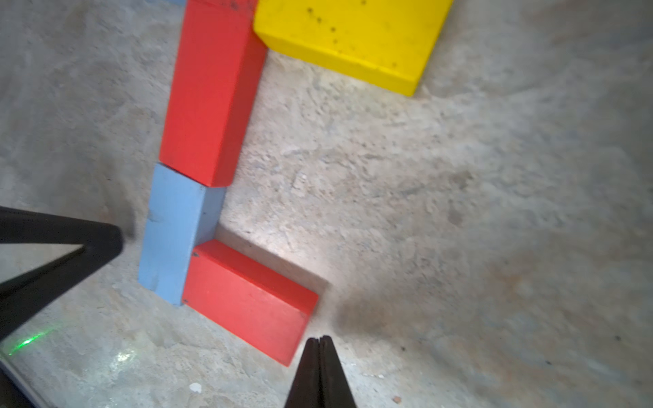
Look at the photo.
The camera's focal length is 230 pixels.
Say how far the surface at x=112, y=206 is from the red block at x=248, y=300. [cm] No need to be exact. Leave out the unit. 10
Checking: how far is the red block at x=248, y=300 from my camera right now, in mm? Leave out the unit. 102
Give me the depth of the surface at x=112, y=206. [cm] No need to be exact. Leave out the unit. 13
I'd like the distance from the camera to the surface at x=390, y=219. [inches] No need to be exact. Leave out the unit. 4
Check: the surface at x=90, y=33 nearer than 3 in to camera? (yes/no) No
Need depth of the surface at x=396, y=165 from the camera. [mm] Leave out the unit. 89
